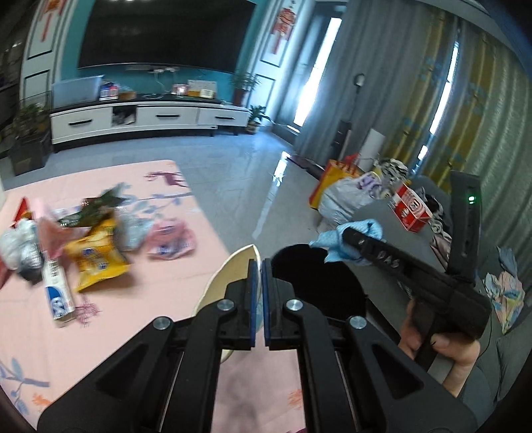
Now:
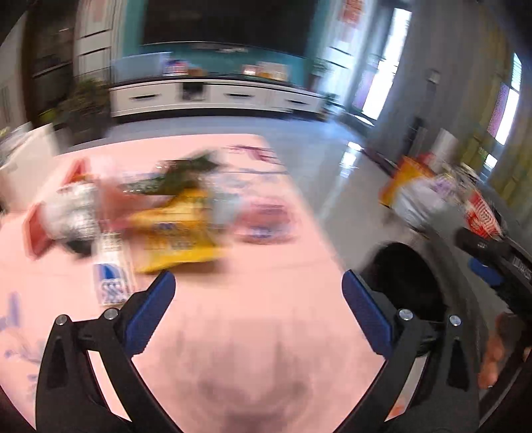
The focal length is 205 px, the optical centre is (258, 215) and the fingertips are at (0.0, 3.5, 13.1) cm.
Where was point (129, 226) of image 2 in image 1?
[63, 254]
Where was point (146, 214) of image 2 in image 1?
[74, 243]
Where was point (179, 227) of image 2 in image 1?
[99, 251]
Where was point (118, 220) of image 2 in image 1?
[54, 250]
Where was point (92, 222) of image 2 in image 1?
[37, 253]
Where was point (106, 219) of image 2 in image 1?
[45, 250]
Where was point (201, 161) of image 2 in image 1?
[107, 197]
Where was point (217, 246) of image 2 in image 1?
[125, 264]
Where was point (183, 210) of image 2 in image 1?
[100, 237]
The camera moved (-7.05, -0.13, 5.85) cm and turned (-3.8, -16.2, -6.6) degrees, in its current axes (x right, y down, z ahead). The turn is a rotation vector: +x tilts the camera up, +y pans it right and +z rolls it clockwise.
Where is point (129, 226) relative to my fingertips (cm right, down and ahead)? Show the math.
Match in image 1: (63, 254)
Lens distortion: too large to triangulate
Estimated depth ~ 21.3 cm
Right of the camera ~ -15.6 cm
Down from the camera ~ 1.4 cm
From the fingertips = (right, down, depth) - fingertips = (-15.6, 1.4, 21.3) - (0.0, 3.5, 13.1) = (-15.6, -2.1, 8.2) cm
Between the fingers? no
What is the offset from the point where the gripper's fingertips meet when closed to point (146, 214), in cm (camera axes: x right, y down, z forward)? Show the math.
Match in image 1: (74, 243)
Lens distortion: too large to triangulate
Estimated depth ~ 21.4 cm
Right of the camera ~ -13.1 cm
Down from the camera ~ -0.1 cm
From the fingertips = (right, down, depth) - fingertips = (-13.1, -0.1, 21.4) - (0.0, 3.5, 13.1) = (-13.1, -3.6, 8.3) cm
Between the fingers? no
